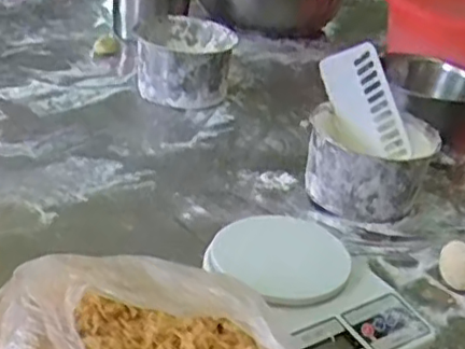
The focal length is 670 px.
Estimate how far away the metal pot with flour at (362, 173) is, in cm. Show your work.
Edges: (307, 148), (440, 148)
Physical size ≈ 15.8 cm
Apparent size = 440 - 307 = 133 px
Distance from the camera = focal length × physical size / apparent size = 670 × 15.8 / 133 = 79.6 cm
